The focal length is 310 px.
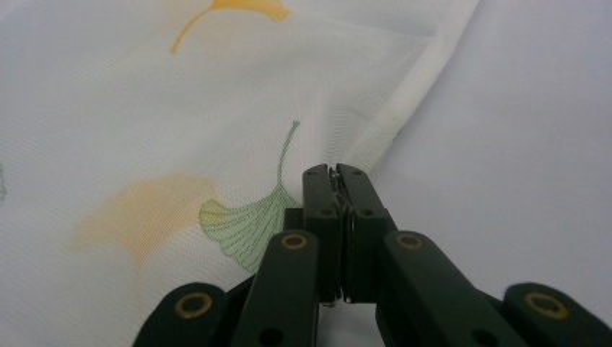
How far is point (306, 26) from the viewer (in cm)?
16.3

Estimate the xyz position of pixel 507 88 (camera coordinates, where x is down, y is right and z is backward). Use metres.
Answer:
(-0.040, 0.095, -0.146)

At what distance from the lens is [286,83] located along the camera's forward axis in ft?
0.474

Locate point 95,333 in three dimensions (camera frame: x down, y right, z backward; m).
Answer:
(0.044, -0.058, -0.086)

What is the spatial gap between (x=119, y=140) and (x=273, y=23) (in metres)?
0.096

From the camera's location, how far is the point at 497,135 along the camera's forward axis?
136 millimetres

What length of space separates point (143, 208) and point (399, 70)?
122 mm

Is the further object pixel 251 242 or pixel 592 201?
pixel 592 201

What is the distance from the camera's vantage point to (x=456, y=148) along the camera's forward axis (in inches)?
5.24

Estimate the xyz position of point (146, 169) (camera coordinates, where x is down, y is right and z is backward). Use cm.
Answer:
(-0.1, -5.8, -11.4)

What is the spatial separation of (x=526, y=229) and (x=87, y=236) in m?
0.153

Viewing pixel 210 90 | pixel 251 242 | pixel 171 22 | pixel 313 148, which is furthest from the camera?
pixel 171 22

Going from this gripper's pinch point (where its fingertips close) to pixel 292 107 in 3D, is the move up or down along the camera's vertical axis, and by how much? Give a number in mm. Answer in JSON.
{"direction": "up", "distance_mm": 34}

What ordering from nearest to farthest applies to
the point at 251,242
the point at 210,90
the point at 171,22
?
the point at 251,242, the point at 210,90, the point at 171,22

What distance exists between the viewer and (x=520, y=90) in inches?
5.74

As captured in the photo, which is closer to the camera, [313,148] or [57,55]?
[313,148]

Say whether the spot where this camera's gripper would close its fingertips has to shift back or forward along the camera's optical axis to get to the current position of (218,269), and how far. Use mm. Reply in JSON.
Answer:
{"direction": "back", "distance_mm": 19}

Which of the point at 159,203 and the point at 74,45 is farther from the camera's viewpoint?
the point at 74,45

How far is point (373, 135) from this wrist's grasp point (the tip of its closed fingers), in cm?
3.0

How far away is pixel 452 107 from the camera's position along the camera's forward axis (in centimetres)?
13.9

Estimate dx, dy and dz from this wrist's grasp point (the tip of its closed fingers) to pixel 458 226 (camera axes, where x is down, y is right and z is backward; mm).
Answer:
(14, 49, -6)

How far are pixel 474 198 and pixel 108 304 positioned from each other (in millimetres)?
130

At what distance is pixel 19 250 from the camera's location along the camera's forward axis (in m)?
0.096

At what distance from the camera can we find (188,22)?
0.538ft

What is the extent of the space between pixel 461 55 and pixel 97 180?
0.166m

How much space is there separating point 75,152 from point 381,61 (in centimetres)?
13.7

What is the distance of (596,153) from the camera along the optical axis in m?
0.130
